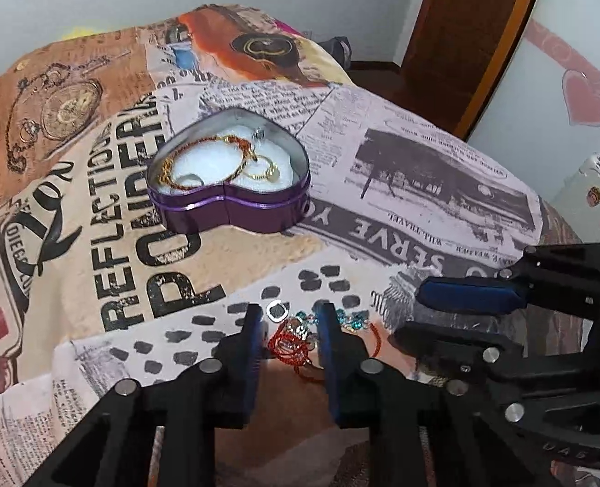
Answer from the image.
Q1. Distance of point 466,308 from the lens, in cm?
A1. 12.6cm

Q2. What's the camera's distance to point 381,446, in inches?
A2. 1.9in

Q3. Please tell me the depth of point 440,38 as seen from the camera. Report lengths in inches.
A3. 52.3in

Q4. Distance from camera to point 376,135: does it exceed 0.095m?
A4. yes

